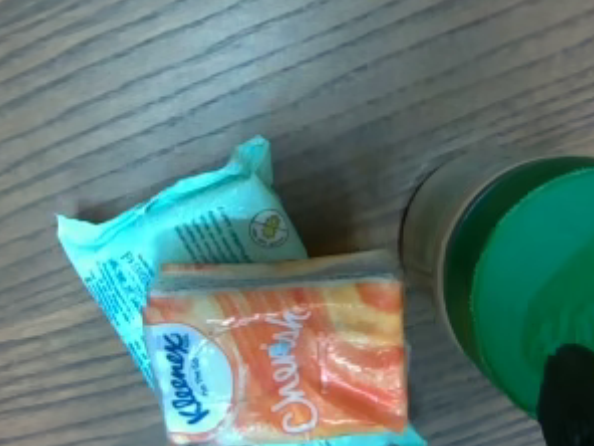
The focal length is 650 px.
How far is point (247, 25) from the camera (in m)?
0.238
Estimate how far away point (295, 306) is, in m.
0.185
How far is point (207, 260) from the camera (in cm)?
20.9
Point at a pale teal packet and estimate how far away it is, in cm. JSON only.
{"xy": [213, 219], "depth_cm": 20.8}
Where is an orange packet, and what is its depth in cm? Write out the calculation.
Pixel: (271, 336)
Edges: (152, 359), (402, 342)
Apparent size = √((402 - 152)² + (359 - 342)²) = 251 px
Actual size ≈ 7.3 cm
Distance from the camera = focal length · actual size / apparent size = 650 · 7.3 / 251 = 18.9 cm
